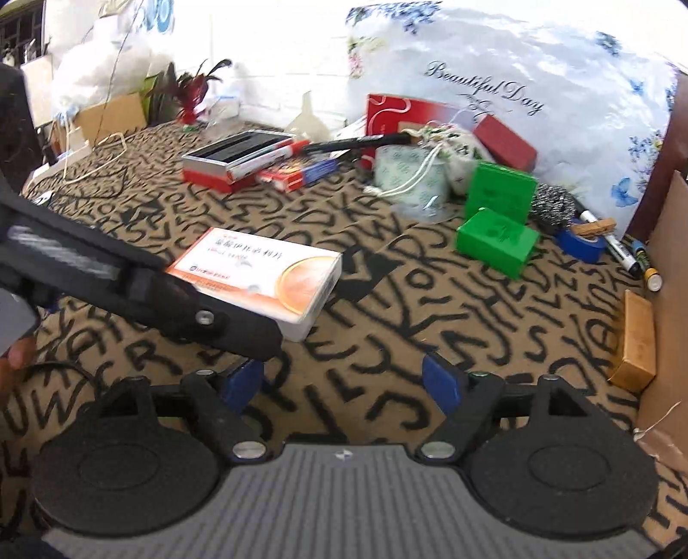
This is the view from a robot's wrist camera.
camera to the surface at x=607, y=332 longer than camera to the surface at x=305, y=138? True or false?
False.

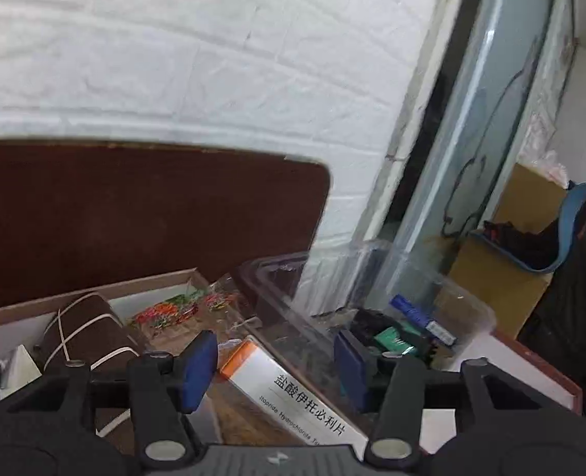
camera to the surface at x=575, y=136 longer than camera to the surface at x=30, y=227? True or false?
True.

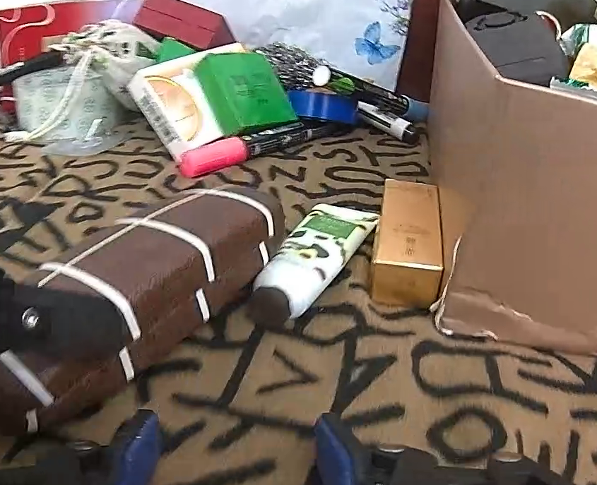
camera to the surface at x=338, y=74 longer than camera to the surface at x=261, y=391? True or false?
True.

